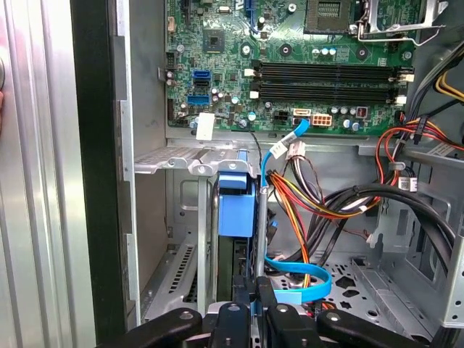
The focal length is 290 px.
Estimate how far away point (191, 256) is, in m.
0.307
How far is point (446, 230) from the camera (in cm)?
20.8
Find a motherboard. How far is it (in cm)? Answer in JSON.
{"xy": [262, 64], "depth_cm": 28.3}
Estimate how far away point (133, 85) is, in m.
0.226
